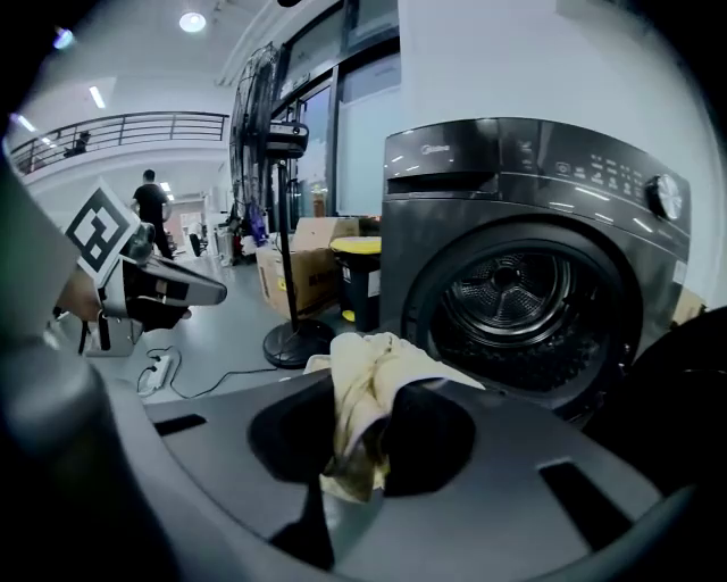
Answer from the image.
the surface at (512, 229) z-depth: 0.19 m.
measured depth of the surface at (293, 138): 0.55 m.
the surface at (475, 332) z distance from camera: 0.67 m.
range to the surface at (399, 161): 0.27 m.
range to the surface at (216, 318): 1.07 m.
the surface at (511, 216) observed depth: 0.18 m.
